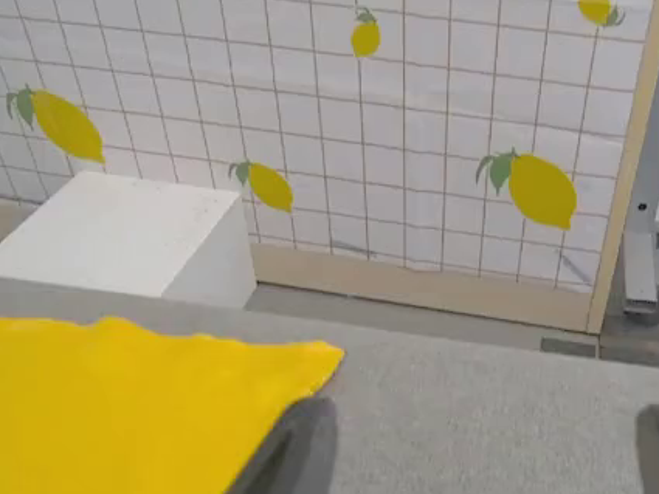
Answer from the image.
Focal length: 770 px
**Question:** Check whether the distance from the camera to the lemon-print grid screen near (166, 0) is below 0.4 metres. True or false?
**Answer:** False.

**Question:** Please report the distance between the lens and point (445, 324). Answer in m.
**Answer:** Roughly 0.968 metres.

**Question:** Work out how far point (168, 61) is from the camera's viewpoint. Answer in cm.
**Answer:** It's about 91.3 centimetres away.

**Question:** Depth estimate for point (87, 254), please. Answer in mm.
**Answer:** Point (87, 254) sits about 896 millimetres away.

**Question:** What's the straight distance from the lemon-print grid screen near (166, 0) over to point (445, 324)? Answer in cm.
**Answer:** Straight line: 48.1 centimetres.

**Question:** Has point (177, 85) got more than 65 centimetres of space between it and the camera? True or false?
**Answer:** True.

